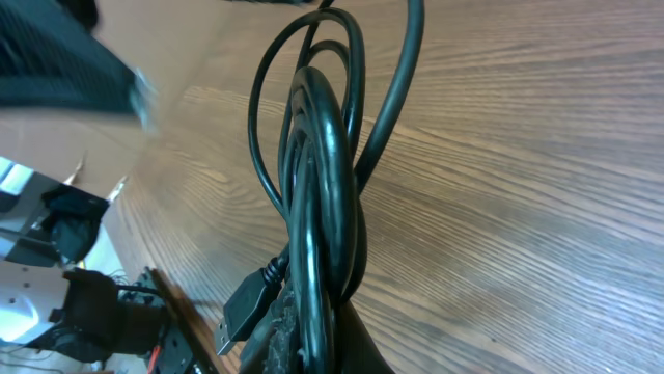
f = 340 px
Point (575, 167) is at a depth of 27.3cm.
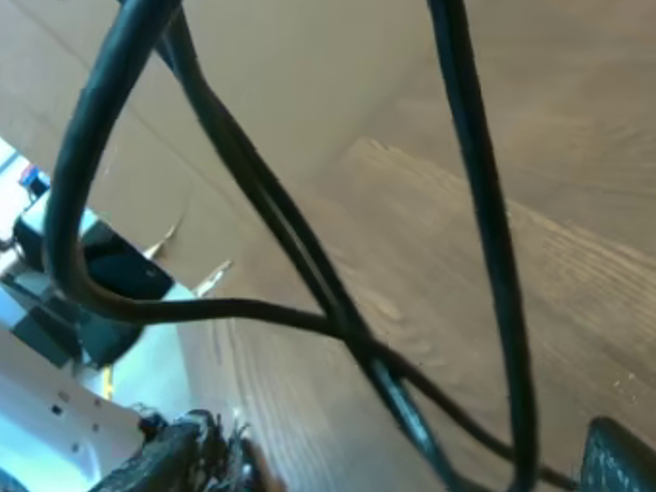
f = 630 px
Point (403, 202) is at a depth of 78.5cm.
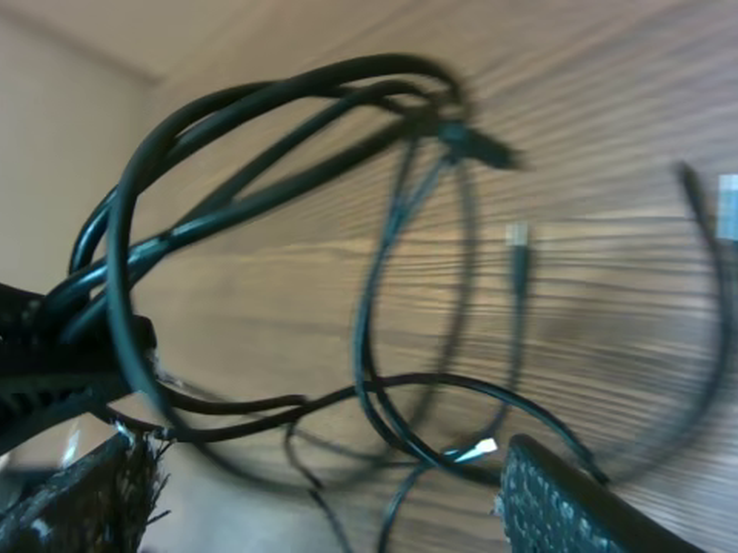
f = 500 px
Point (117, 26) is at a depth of 82.1cm.
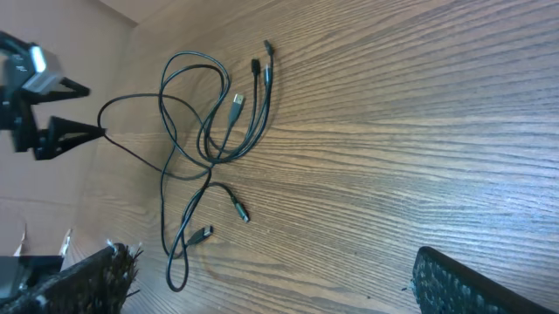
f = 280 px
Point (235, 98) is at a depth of 43.3cm.
